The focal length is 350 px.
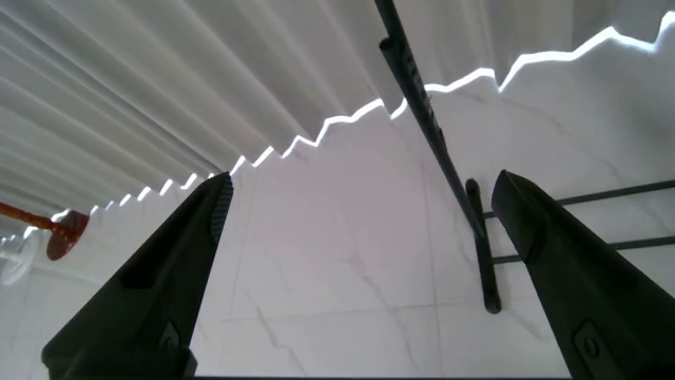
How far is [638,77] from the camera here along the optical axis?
1.01 meters

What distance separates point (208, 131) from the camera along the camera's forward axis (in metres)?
1.53

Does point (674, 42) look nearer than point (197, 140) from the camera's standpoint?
Yes

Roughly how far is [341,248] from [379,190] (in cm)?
25.3

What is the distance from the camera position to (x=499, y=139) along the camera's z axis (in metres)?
1.13

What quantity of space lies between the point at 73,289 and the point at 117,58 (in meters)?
1.33

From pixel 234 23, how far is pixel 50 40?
24.83 inches

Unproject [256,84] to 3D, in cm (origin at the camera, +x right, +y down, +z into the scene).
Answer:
(-29.9, -40.7, 129.7)

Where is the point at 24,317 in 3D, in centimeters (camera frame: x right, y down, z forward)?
(-175.2, 70.7, 191.1)

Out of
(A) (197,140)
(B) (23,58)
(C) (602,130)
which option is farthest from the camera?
(A) (197,140)

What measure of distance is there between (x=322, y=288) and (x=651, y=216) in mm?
934

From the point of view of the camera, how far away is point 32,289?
79.80 inches

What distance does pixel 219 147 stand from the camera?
5.304 ft

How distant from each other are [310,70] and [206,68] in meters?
0.38

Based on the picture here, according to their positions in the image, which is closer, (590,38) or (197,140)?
(590,38)

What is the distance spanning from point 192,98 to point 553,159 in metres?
1.30

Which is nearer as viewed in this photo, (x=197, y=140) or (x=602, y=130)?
(x=602, y=130)

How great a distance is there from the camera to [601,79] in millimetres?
1059

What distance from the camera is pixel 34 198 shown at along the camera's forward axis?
1978 mm

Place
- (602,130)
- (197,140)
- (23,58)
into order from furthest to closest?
(197,140), (23,58), (602,130)

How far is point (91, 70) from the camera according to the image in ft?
4.03

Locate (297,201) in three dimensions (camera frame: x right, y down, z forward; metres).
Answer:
(-0.155, 0.039, 1.424)

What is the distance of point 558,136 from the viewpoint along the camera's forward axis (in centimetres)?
103.8
